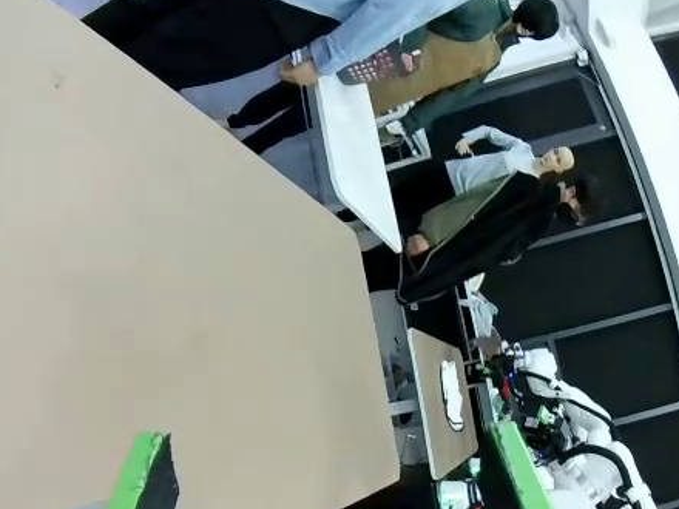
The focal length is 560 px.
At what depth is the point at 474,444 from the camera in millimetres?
2817

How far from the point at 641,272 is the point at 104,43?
5.106 m

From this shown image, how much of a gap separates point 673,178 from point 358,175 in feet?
13.418

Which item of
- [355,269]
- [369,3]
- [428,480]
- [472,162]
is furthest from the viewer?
[472,162]

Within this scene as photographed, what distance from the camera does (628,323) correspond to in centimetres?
458.5

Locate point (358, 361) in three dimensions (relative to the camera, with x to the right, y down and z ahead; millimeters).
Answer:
(40, 219, 1129)

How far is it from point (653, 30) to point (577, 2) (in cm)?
107.1

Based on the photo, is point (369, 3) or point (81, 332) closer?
point (81, 332)

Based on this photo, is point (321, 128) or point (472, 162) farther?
point (472, 162)

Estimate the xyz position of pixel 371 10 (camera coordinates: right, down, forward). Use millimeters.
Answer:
(68, -517, 1106)

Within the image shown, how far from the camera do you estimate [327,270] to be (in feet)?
3.618

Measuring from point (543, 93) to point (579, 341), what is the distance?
261.1cm

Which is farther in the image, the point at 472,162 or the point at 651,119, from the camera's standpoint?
the point at 651,119

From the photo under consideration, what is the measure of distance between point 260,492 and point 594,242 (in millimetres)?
4956

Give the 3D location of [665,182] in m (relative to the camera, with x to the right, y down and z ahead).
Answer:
(2.928, -0.677, 4.418)

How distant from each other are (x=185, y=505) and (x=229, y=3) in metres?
1.009

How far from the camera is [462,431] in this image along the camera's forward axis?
260.0 cm

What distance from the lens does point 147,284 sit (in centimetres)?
56.7

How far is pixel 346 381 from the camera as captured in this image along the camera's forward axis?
102.5 centimetres

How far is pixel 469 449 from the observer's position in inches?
105.60

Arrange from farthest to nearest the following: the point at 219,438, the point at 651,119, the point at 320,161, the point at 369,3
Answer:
the point at 651,119 → the point at 320,161 → the point at 369,3 → the point at 219,438

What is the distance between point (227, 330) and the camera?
69.4 cm

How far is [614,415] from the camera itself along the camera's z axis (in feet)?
14.546
